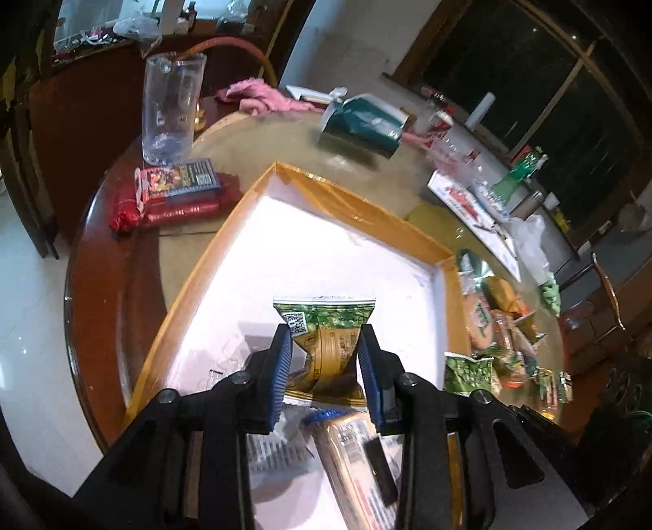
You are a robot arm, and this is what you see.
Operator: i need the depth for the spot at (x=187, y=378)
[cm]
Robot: It's about 13.2 centimetres away.
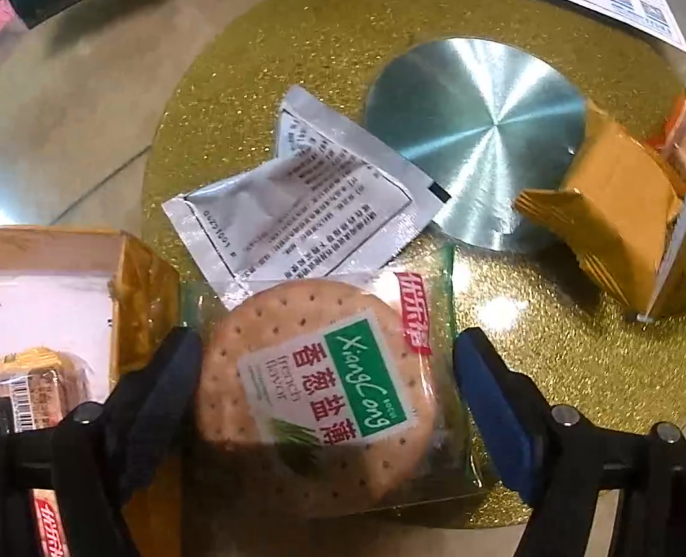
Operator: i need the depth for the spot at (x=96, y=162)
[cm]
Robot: It's about 19.9 centimetres away.
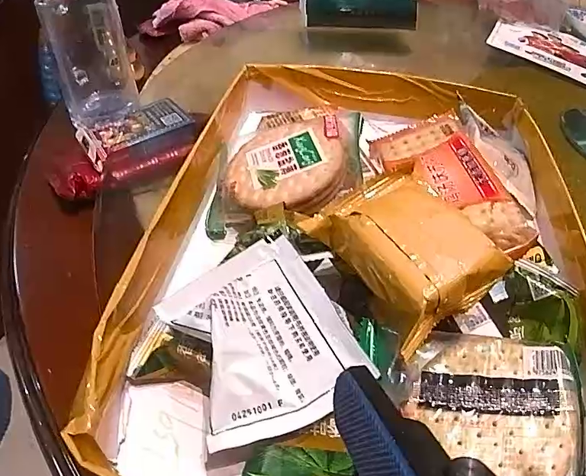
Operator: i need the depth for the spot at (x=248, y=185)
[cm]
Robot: It's about 26.5 centimetres away.
